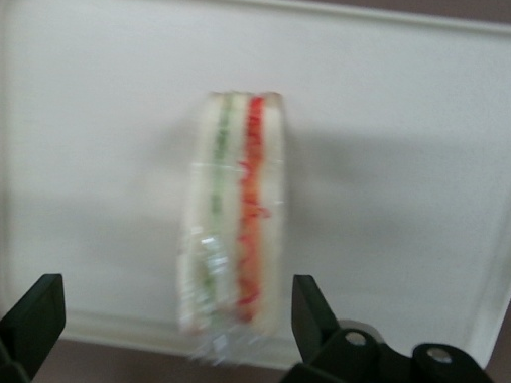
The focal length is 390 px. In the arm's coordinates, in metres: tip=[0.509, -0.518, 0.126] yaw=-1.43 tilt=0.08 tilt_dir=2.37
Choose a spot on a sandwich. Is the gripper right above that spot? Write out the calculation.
Sandwich: at (232, 211)
Going straight down, the gripper lands at: (192, 236)
Offset right in the image ≈ 0.021 m
Offset up in the image ≈ 0.014 m
Image right, in the arm's axes = (cos(yaw), sin(yaw)) = (cos(-1.43), sin(-1.43)) = (0.140, -0.990)
Image up, in the arm's axes = (-sin(yaw), cos(yaw)) = (0.990, 0.140)
Move = offset right × image right + offset up × image up = 0.021 × (0.140, -0.990) + 0.014 × (0.990, 0.140) = (0.017, -0.019) m
Target = tip + move = (0.509, -0.518) + (0.017, -0.019) = (0.526, -0.537) m
Distance to move = √(0.017² + (-0.019)²) = 0.025 m
Lined up (within 0.02 m)? 0.025 ≥ 0.02, so no
